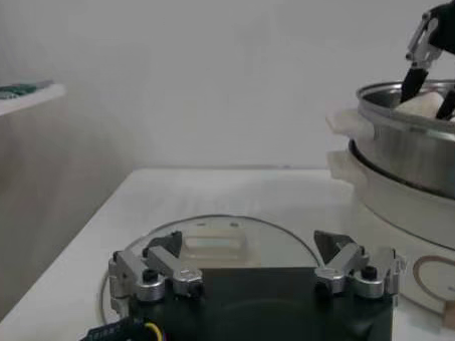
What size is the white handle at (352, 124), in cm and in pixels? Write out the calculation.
Actual span ≈ 4.4 cm
Edges: (330, 127), (370, 122)
Span in the image = √((370 − 330)² + (127 − 122)²) = 40 px
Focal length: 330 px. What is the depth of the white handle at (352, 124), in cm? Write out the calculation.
Distance = focal length × actual span ÷ span in the image = 330 × 4.4 ÷ 40 = 36.3 cm
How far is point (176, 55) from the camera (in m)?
0.69
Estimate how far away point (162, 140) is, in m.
0.77
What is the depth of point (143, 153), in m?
0.78
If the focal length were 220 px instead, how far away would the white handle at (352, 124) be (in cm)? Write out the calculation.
Distance = focal length × actual span ÷ span in the image = 220 × 4.4 ÷ 40 = 24.2 cm
